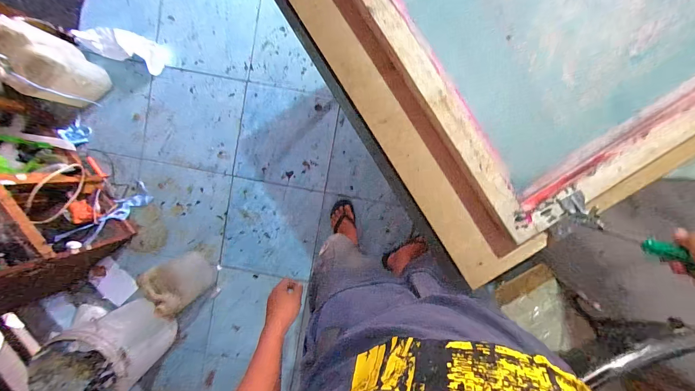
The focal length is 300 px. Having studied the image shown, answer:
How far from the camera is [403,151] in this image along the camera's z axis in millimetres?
523

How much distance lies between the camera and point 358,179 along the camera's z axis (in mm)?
1244

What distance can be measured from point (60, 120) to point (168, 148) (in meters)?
0.38

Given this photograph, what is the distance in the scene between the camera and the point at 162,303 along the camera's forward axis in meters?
1.01

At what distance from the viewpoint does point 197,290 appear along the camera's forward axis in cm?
127.3

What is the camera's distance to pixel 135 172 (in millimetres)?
1239

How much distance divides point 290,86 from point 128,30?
0.65m

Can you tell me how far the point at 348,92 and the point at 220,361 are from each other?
1349mm

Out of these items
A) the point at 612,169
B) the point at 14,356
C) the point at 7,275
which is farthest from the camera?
the point at 14,356

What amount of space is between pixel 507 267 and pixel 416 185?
0.21 meters

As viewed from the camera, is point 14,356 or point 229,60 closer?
point 229,60

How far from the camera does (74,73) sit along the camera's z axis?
1045 millimetres

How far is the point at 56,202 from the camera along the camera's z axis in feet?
3.64

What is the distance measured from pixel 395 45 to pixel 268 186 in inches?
36.95

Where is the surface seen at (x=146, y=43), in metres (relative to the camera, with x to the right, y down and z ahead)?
(-0.780, -0.591, 1.173)

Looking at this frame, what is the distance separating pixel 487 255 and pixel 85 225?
4.792ft

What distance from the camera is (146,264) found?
1310 mm

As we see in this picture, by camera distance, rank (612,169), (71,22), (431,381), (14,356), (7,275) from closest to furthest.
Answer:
(431,381)
(612,169)
(7,275)
(71,22)
(14,356)

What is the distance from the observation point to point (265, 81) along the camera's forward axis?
4.052 feet

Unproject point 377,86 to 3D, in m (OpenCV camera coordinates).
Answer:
(0.050, -0.186, 0.513)

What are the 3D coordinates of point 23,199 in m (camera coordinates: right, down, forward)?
(-1.021, 0.012, 0.952)

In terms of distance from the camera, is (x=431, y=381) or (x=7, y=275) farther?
(x=7, y=275)

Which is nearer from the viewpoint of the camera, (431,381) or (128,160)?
(431,381)
